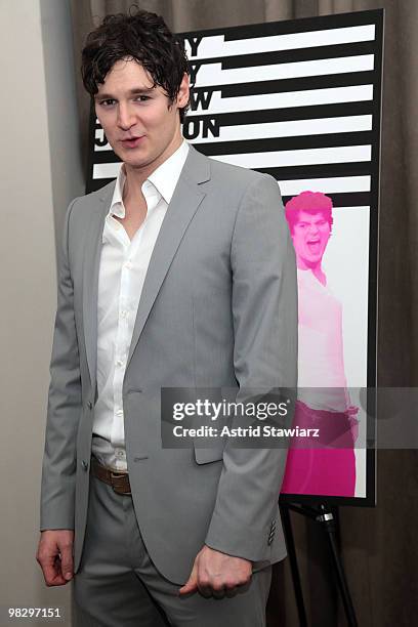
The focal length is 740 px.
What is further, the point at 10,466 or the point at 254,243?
the point at 10,466

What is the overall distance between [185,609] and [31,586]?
1077 millimetres

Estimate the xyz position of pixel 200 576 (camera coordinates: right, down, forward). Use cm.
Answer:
(-1, 44, 124)

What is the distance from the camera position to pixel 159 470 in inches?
53.1

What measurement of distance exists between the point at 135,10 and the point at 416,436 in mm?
1533

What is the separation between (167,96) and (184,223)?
0.26 meters

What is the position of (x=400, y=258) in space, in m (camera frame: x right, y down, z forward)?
(0.56, -0.16, 2.16)

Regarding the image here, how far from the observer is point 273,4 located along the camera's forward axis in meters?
2.08

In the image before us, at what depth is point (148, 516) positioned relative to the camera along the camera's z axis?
4.42ft

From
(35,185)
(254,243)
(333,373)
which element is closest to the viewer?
(254,243)

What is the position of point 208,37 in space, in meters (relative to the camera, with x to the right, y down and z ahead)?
(0.00, -0.69, 1.84)

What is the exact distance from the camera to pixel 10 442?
7.39 ft

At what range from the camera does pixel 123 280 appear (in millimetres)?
1394

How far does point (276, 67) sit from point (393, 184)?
56cm

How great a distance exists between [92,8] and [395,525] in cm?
181

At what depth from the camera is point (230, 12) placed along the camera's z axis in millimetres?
2184

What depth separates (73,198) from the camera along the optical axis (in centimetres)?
225

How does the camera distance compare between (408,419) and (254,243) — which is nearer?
(254,243)

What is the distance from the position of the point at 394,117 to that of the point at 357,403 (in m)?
0.90

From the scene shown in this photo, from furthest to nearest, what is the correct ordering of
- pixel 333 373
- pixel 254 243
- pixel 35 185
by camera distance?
pixel 35 185 > pixel 333 373 > pixel 254 243

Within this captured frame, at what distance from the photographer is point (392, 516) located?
2.22 m

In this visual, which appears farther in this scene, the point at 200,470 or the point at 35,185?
the point at 35,185

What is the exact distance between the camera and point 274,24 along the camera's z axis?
178 cm
